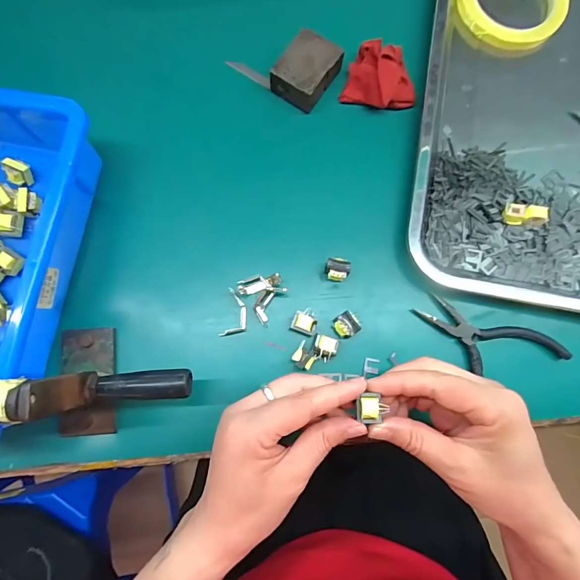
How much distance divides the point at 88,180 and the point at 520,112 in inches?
15.28

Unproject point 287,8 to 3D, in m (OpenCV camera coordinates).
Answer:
(-0.002, -0.297, 0.401)

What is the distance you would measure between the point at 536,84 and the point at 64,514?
2.575 ft

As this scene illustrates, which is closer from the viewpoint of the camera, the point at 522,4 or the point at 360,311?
the point at 360,311

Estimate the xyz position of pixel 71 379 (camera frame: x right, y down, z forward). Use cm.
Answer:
(-12.5, 5.1, 21.8)

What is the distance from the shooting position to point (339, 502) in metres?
0.382

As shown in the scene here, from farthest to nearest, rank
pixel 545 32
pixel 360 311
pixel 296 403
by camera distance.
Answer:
1. pixel 545 32
2. pixel 360 311
3. pixel 296 403

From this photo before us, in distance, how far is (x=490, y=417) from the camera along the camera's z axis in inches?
8.75

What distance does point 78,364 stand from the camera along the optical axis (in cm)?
29.7

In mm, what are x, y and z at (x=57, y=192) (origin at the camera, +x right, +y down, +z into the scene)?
(-160, -67, 262)

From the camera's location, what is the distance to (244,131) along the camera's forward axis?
348 millimetres

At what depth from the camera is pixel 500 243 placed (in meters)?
0.329

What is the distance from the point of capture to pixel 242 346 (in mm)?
309

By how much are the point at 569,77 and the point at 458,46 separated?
0.109 metres

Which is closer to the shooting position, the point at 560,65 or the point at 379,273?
the point at 379,273

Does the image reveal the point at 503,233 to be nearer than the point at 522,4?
Yes

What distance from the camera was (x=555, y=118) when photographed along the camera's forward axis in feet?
1.175

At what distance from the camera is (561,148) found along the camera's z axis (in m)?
0.352

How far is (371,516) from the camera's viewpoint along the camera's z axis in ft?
1.245

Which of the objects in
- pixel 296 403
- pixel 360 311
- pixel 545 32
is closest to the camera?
pixel 296 403

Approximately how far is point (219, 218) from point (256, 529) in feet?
0.778

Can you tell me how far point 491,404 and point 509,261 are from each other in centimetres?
15.2

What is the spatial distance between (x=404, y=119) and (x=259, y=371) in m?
0.257
